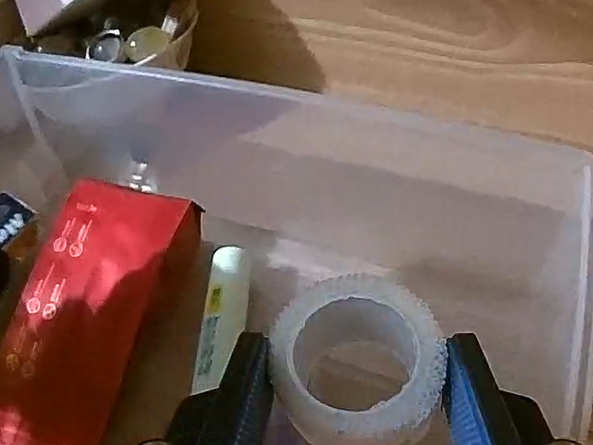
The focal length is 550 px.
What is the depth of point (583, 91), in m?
0.252
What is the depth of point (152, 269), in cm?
18.9
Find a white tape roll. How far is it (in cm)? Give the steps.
Position in the image: (350, 309)
Edges: (278, 398), (439, 331)
Size in pixels = sqrt((439 - 278)^2 + (398 - 331)^2) = 174 px
True size ≈ 3.6 cm
Distance = focal length * true size / size in pixels = 550 * 3.6 / 174 = 11.4 cm
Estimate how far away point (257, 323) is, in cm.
20.1
